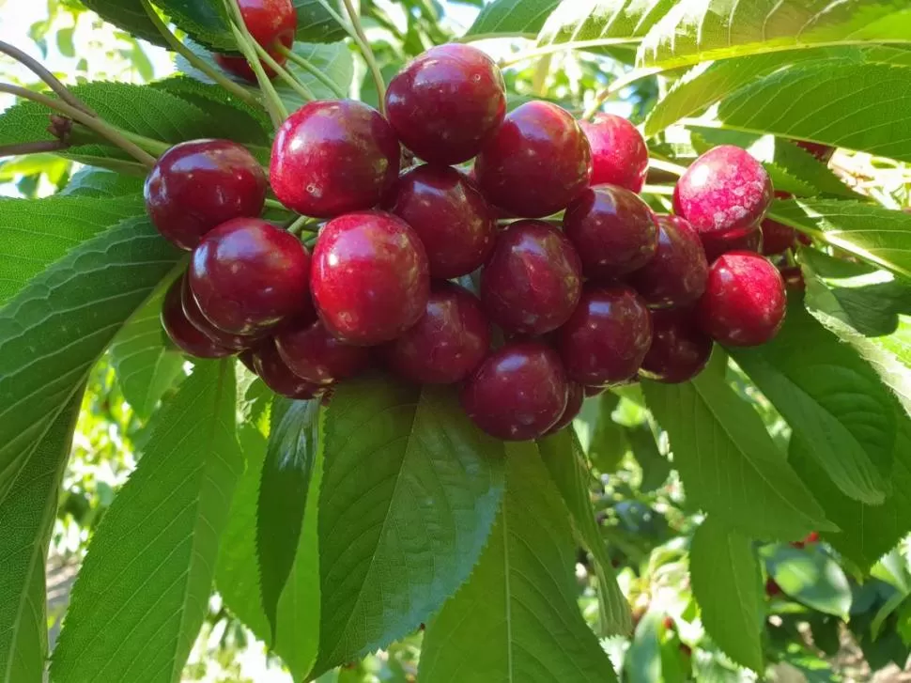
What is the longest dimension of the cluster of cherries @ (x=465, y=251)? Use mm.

132 mm

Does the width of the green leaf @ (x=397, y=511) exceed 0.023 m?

yes

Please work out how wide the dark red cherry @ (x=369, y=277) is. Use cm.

2.6 cm

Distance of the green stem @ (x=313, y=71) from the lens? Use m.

0.299 m

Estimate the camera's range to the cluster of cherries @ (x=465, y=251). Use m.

0.239 m

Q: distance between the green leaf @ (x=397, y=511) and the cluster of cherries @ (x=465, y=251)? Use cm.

5.6 cm

